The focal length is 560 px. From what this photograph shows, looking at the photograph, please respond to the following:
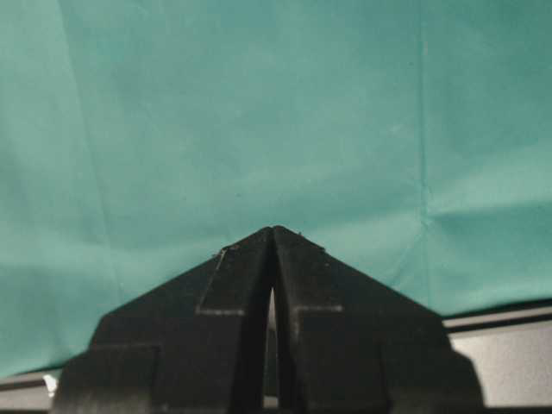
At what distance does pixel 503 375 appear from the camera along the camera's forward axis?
10.68 inches

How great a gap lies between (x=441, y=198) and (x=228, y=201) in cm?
9.3

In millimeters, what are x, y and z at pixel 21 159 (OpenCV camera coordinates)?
(-112, -25, 250)

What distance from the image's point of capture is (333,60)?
23.0cm

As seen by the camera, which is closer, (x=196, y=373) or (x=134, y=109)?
(x=196, y=373)

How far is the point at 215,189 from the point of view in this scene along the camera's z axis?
248 millimetres

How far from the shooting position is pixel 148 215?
0.253 meters

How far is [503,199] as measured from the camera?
242mm

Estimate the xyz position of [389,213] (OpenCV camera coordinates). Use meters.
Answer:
(0.051, -0.001, 0.247)

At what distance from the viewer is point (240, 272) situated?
108 mm

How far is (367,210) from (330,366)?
0.174m

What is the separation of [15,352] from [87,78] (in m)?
0.146

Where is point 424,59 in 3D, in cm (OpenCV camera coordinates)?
(6.2, -6.3, 22.8)

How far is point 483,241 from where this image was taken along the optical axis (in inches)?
9.72

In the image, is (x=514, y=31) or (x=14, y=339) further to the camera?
(x=14, y=339)

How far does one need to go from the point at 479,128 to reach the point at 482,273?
6.5 centimetres

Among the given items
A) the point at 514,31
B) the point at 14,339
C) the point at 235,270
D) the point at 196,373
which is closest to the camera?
the point at 196,373

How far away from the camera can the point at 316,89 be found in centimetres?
23.4

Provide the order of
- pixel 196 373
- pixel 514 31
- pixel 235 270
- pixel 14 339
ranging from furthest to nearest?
pixel 14 339 → pixel 514 31 → pixel 235 270 → pixel 196 373

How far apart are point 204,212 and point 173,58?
2.66 inches

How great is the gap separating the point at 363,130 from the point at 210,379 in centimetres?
18.0

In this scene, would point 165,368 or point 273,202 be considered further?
point 273,202

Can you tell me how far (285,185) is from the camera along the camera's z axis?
0.247 meters
